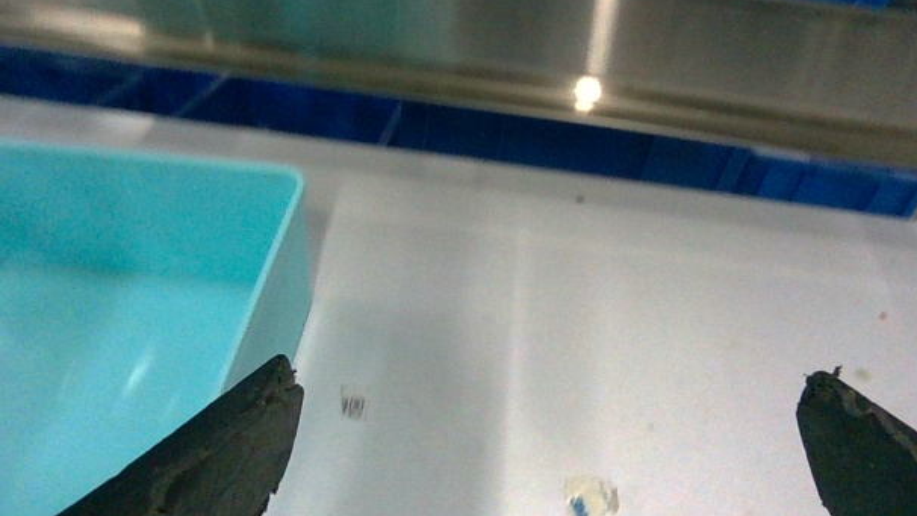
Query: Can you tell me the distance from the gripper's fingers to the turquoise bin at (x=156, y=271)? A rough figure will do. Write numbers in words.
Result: Thirty-six centimetres
